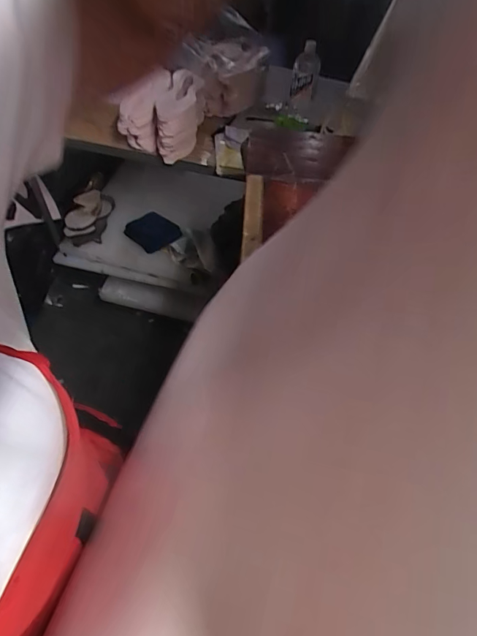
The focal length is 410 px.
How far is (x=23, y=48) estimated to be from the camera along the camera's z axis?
0.21 metres

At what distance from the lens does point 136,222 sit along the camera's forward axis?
4.811 ft

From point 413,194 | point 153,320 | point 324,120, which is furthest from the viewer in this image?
point 153,320

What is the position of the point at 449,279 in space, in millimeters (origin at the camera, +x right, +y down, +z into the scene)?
(270, -49, 522)

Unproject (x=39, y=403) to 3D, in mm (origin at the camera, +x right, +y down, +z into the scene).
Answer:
(-133, 57, 270)

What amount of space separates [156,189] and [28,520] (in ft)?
5.22

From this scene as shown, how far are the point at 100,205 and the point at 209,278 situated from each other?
472 millimetres

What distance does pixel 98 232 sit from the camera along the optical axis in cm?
142.2

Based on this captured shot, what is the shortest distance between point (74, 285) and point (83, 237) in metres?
0.28

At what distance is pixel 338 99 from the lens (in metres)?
1.12

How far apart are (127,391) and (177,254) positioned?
669 millimetres

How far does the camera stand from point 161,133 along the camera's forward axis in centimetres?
105.2

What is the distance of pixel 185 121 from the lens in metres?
1.04

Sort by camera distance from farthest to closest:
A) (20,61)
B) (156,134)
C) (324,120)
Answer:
(324,120) → (156,134) → (20,61)

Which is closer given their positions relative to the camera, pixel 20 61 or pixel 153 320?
pixel 20 61

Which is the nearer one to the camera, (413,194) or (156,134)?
(413,194)

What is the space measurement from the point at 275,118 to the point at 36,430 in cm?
122.2

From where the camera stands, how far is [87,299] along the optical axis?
63.70 inches

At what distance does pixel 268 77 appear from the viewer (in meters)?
1.31

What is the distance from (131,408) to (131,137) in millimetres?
1094

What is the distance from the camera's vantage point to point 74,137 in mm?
1150

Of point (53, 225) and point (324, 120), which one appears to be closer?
point (324, 120)

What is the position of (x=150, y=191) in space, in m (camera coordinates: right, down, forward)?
(-0.370, -0.527, 1.703)
